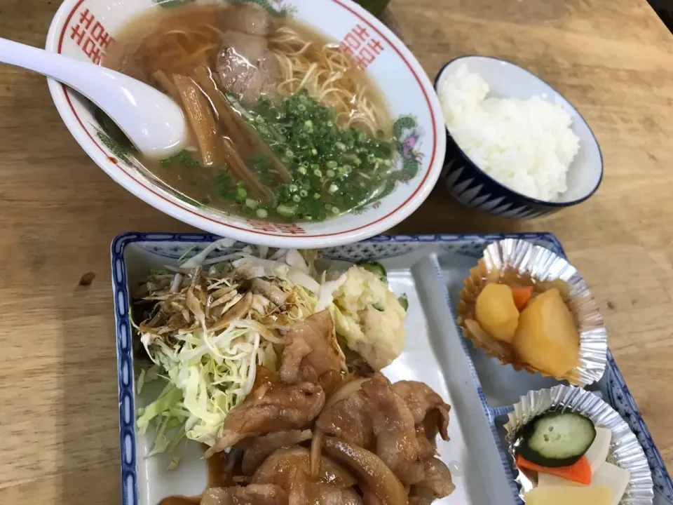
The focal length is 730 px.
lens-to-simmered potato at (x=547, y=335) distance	39.3 cm
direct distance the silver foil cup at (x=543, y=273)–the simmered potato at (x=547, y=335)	5.2 cm
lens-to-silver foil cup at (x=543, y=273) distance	43.3 cm
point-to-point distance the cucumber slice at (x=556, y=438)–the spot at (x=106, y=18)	30.9 cm
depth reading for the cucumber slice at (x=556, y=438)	37.8 cm
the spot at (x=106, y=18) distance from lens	34.9 cm
